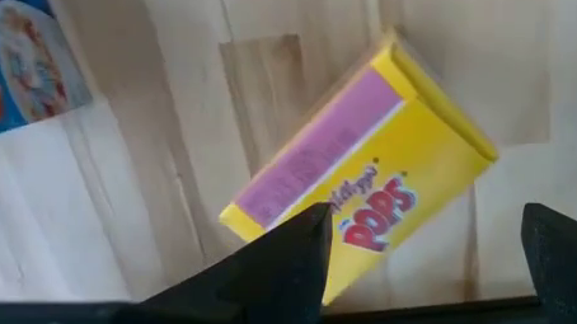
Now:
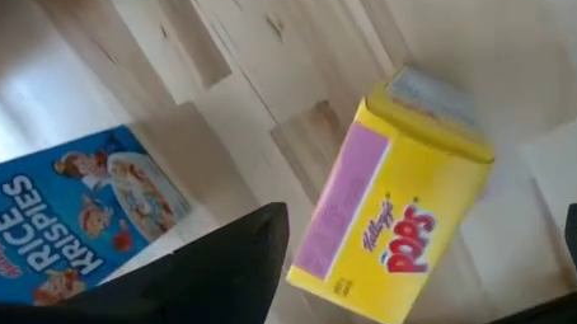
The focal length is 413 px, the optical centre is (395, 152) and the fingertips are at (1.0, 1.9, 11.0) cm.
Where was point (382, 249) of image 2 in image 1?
[346, 215]
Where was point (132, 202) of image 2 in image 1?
[17, 67]
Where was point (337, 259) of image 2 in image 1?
[289, 211]
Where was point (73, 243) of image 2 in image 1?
out of view
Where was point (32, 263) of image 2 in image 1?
out of view
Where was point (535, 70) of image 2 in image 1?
[514, 84]
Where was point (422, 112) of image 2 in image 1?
[436, 83]
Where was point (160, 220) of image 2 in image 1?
[49, 101]
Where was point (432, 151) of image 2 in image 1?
[444, 128]
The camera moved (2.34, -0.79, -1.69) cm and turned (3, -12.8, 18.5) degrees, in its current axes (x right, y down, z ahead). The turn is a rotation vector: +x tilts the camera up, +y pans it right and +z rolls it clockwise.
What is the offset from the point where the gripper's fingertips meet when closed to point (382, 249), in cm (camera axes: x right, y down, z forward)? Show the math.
Same point in image 1: (346, 215)
Lens distortion: small
Corrected for the turn = (346, 215) rotated by (-3, 12.8, -18.5) degrees = (463, 235)
Disparity in x = 463 - 382 = 81 px
Pixels from centre = 463 - 395 = 68 px
Depth = (focal length * move right - pixels from centre * move ahead) / disparity = (413 * 2.34 - 68 * (-1.69)) / 81 = (966.42 - (-114.92)) / 81 = 1081.34 / 81 = 13.3 cm
Right of the camera = (x - centre x) * depth / focal length = (382 - 395) * 13.3 / 413 = -0.4 cm
Down from the camera = (y - centre y) * depth / focal length = (249 - 152) * 13.3 / 413 = 3.1 cm
From the fingertips = (right, down, depth) - fingertips = (-0.4, 3.1, 13.3) - (1.0, 1.9, 11.0) = (-1.4, 1.2, 2.3) cm
Between the fingers? no
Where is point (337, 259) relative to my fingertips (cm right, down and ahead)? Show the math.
Same point in image 1: (289, 211)
Lens distortion: small
Corrected for the turn = (289, 211) rotated by (-3, 12.8, -18.5) degrees = (408, 247)
Disparity in x = 408 - 337 = 71 px
Pixels from centre = 408 - 395 = 13 px
Depth = (focal length * move right - pixels from centre * move ahead) / disparity = (413 * 2.34 - 13 * (-1.69)) / 71 = (966.42 - (-21.97)) / 71 = 988.39 / 71 = 13.9 cm
Right of the camera = (x - centre x) * depth / focal length = (337 - 395) * 13.9 / 413 = -2.0 cm
Down from the camera = (y - centre y) * depth / focal length = (259 - 152) * 13.9 / 413 = 3.6 cm
From the fingertips = (right, down, depth) - fingertips = (-2.0, 3.6, 13.9) - (1.0, 1.9, 11.0) = (-3.0, 1.7, 2.9) cm
Between the fingers? no
